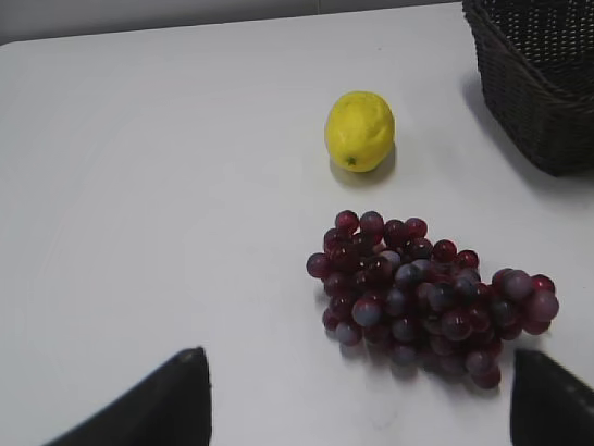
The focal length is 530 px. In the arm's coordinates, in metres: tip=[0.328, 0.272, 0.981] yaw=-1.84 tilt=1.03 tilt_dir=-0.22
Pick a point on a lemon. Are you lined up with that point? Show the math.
Lemon: at (360, 132)
Where the gripper would land if it went straight down: below the picture
Gap right in the picture ≈ -0.008 m
Gap up in the picture ≈ 0.301 m
Picture right, in the arm's axes = (cos(yaw), sin(yaw)) = (cos(-1.84), sin(-1.84)) = (-0.266, -0.964)
Picture up, in the arm's axes = (-sin(yaw), cos(yaw)) = (0.964, -0.266)
Move = gap right × picture right + gap up × picture up = -0.008 × (-0.266, -0.964) + 0.301 × (0.964, -0.266) = (0.292, -0.072) m
New position = tip + move = (0.328, 0.272) + (0.292, -0.072) = (0.620, 0.200) m
Length of the move = √(0.292² + (-0.072)²) = 0.301 m
Lined up (within 0.02 m)? 0.301 ≥ 0.02, so no
